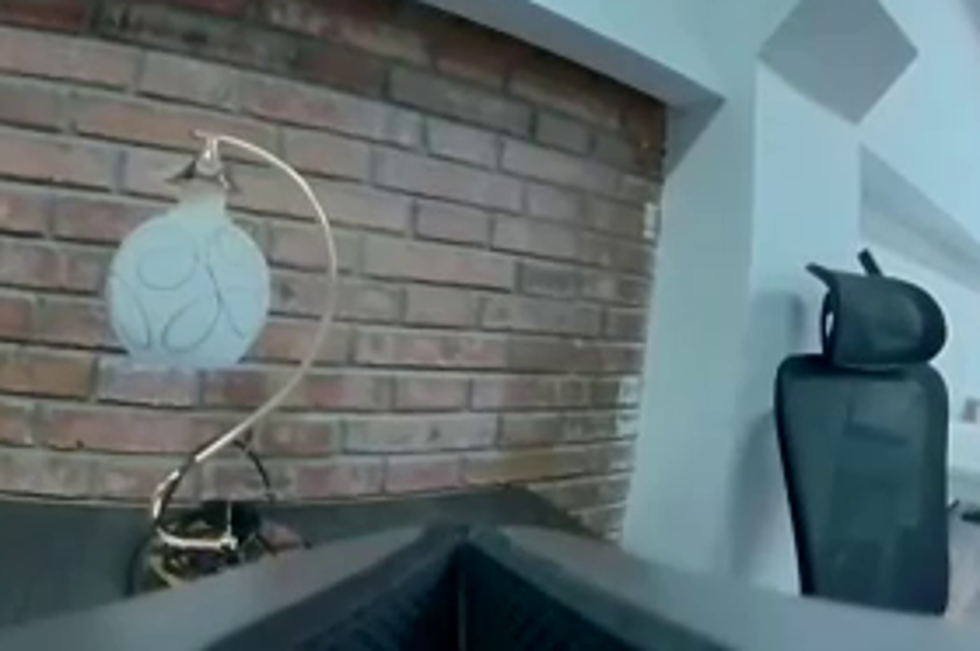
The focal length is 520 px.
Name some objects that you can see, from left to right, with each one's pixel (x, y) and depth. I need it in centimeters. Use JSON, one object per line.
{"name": "white table lamp", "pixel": [190, 288], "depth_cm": 35.3}
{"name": "black mesh office chair", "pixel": [862, 421], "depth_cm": 67.6}

